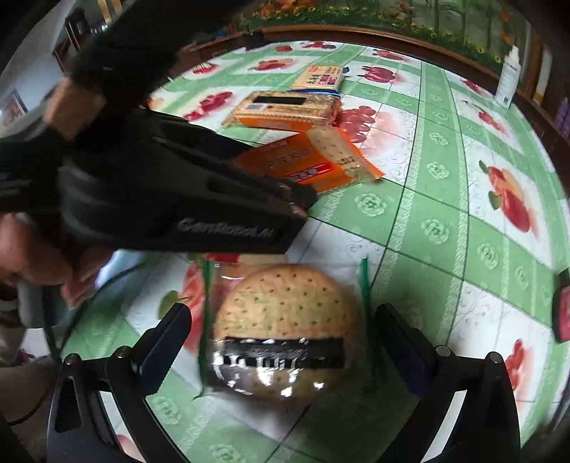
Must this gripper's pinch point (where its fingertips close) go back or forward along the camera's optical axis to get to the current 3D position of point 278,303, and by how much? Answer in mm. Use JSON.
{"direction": "back", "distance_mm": 21}

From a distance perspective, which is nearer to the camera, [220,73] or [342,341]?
[342,341]

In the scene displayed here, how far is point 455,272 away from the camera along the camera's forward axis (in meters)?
0.109

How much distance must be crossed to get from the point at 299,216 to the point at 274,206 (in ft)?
0.037

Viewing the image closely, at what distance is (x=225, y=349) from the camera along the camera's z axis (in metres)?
0.098

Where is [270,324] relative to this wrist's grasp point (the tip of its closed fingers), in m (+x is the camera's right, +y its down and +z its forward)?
(-0.007, 0.005, -0.027)

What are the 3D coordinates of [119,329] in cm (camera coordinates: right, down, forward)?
(-12.7, 6.9, 12.6)

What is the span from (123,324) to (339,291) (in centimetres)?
15.7

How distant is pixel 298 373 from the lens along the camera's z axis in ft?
0.292

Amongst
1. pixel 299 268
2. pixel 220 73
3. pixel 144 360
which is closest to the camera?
pixel 144 360

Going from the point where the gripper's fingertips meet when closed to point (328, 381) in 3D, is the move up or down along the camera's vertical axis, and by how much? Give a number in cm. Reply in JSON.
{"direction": "down", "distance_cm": 3.0}

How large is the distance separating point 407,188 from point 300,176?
8.5cm

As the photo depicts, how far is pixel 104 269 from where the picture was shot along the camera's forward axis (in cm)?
15.4

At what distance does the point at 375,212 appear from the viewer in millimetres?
141

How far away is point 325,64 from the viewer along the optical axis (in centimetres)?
29.6

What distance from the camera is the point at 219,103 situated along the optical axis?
0.262 meters

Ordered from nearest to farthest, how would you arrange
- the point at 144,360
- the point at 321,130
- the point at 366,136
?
1. the point at 144,360
2. the point at 321,130
3. the point at 366,136

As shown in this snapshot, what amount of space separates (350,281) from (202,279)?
9.2cm

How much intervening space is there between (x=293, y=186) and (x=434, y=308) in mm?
112

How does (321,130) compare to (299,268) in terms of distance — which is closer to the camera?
(299,268)

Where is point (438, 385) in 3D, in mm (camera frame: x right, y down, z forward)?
(53, 49, 48)

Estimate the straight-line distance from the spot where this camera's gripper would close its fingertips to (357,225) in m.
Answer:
0.067

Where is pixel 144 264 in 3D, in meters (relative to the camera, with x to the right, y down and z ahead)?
(-0.109, 0.019, 0.149)

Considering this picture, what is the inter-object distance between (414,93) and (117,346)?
44.9cm

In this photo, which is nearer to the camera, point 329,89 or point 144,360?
point 144,360

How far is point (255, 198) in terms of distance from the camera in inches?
2.89

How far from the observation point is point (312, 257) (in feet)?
0.436
